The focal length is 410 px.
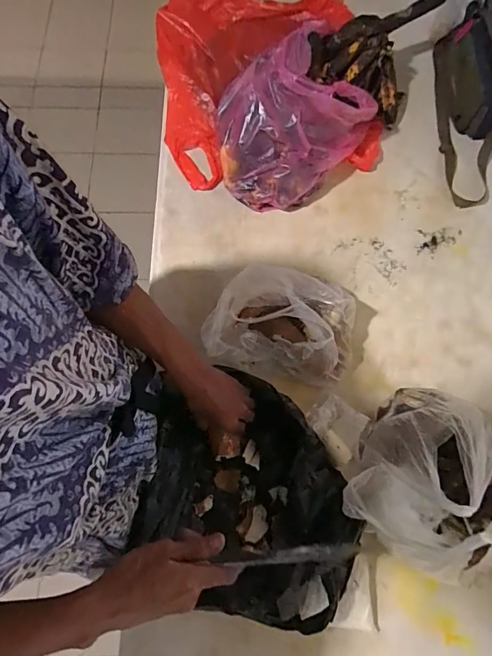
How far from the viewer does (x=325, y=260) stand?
0.796m

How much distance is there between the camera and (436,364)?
739 mm

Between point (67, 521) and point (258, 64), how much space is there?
814 mm

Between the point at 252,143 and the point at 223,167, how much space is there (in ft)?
0.262

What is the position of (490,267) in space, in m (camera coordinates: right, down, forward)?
(0.471, -0.117, 0.783)

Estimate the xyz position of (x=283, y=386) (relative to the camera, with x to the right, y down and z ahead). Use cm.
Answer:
(6.6, 10.3, 70.8)

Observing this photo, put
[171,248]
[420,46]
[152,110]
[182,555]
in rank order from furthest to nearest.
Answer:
[152,110], [420,46], [171,248], [182,555]

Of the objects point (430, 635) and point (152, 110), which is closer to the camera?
point (430, 635)

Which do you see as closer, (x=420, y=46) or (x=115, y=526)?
(x=115, y=526)

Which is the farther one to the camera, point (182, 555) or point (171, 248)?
point (171, 248)

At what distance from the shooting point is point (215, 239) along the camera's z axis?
2.608 ft

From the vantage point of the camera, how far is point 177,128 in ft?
2.662

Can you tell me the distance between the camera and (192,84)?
79.9 centimetres

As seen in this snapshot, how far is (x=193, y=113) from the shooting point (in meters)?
0.827

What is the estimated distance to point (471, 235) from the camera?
80.7cm

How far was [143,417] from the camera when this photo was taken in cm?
51.3

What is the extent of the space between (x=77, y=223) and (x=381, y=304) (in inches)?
22.22

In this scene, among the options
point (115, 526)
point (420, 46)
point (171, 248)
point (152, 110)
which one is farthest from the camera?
point (152, 110)

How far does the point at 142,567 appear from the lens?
39.8 cm

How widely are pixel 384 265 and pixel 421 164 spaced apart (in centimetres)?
25.2

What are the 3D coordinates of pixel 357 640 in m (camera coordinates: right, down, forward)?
(0.163, 0.458, 0.596)

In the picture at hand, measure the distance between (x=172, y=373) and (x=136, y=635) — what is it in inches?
15.18

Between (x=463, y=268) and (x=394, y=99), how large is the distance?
0.382 meters
